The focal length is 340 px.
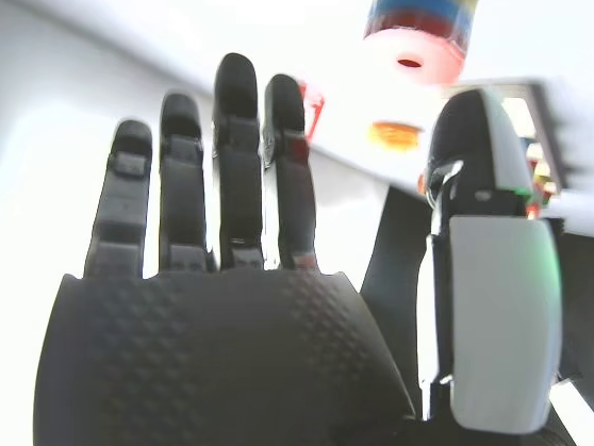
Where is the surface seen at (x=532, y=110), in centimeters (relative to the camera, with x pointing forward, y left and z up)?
(21.3, -15.2, 7.3)

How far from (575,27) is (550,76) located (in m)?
0.04

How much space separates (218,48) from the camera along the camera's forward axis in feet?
0.90

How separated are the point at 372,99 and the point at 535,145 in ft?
0.43

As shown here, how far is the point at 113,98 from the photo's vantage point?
356mm

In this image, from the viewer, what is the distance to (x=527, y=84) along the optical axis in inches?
7.50

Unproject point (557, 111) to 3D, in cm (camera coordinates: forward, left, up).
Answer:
(21.1, -16.8, 7.3)

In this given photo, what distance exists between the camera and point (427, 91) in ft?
0.77

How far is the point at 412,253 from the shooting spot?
64.8 centimetres

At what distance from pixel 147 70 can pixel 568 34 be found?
36.6 centimetres

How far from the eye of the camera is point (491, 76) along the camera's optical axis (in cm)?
19.2

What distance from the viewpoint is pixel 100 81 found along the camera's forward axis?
34.5cm

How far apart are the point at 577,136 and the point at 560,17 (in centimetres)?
14.3

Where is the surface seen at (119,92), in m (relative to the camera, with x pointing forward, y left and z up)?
(0.357, 0.183, 0.135)

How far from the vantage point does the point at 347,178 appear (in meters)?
0.56

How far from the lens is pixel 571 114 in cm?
20.9

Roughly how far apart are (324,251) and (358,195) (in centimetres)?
11.5
